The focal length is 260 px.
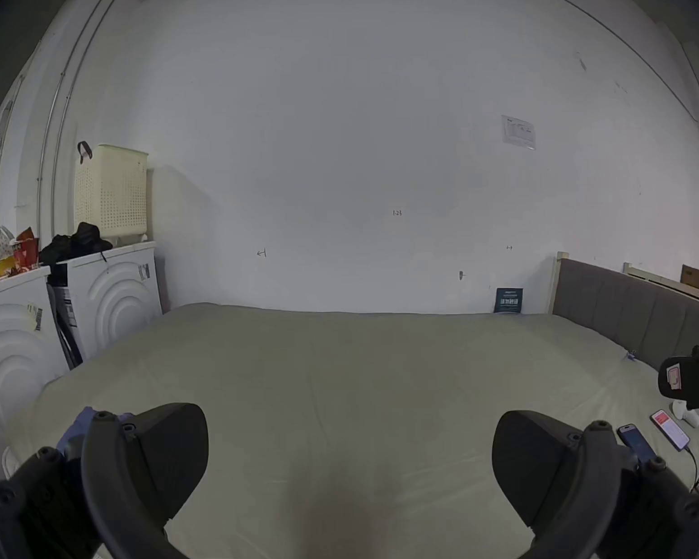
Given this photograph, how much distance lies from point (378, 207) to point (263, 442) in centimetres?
102.1

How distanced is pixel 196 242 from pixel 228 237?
0.20 meters

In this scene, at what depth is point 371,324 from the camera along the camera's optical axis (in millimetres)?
1023

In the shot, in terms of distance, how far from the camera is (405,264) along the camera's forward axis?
1.19 meters

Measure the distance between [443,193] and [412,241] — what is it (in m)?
0.28

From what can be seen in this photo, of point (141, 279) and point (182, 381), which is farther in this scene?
point (141, 279)

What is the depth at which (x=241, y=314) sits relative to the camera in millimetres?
1091

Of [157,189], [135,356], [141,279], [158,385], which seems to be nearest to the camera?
[158,385]

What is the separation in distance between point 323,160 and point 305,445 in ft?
3.62

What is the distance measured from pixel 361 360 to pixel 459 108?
1245 millimetres

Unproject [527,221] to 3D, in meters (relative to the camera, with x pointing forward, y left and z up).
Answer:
(1.126, -0.938, 0.320)

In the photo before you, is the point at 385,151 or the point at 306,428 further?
the point at 385,151

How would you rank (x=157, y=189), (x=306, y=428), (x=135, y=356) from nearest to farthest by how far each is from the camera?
(x=306, y=428) → (x=135, y=356) → (x=157, y=189)

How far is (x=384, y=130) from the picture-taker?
41.89 inches

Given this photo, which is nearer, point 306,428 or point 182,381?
point 306,428

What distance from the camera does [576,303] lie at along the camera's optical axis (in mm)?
916

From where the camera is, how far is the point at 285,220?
1164 mm

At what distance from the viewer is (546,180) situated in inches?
42.22

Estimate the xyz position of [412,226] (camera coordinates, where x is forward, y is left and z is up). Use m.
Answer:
(1.156, -0.295, 0.249)

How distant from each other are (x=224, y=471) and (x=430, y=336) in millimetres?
789

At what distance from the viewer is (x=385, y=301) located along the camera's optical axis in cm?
123.0

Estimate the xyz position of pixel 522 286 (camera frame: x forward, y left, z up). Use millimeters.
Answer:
(1198, -945, -30)

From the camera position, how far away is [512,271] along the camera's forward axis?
1.18 metres
